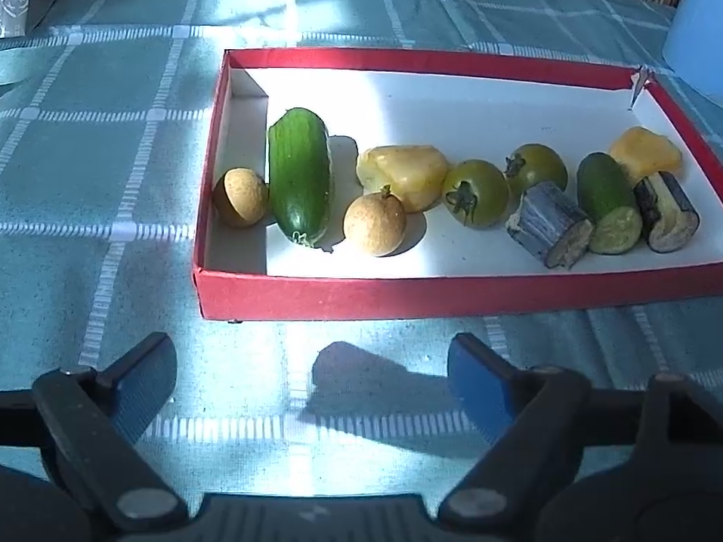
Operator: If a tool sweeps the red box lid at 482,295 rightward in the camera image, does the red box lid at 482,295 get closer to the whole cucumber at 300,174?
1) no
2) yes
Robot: 1)
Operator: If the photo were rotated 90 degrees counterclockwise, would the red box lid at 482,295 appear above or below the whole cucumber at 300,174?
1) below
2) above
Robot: 2)
